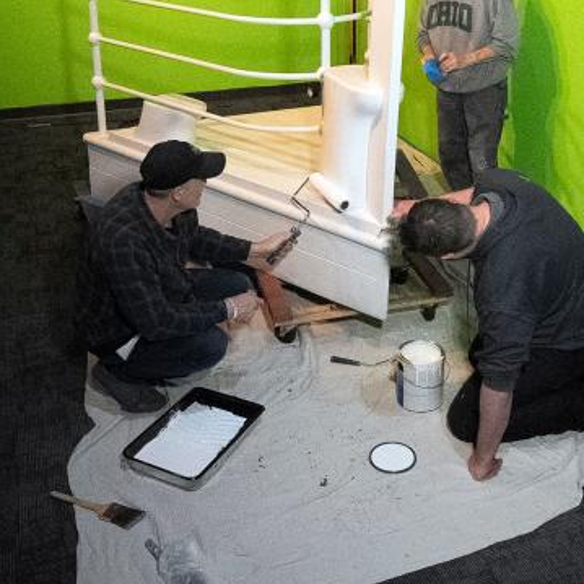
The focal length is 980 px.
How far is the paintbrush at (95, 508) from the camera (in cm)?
268.6
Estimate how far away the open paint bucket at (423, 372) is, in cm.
319.1
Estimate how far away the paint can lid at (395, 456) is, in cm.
297.7
